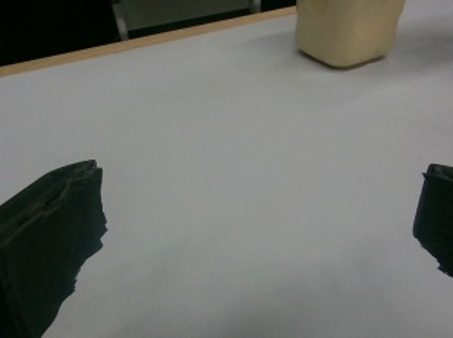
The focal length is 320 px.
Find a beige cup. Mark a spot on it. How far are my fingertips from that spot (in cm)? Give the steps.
Where the fingertips would meet: pixel (255, 183), depth ≈ 11.4 cm
Beige cup: pixel (348, 15), depth ≈ 28.4 cm
Forward = object depth - fingertip depth = 28.4 - 11.4 = 17.0 cm
Right of the fingertips ≈ 9.8 cm
Down from the fingertips ≈ -14.0 cm
Total distance = √(forward² + right² + down²) = √(17.0² + 9.8² + (-14.0)²) = 24.1 cm
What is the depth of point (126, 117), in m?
0.276
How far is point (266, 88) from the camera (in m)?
0.302
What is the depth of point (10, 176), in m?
0.225
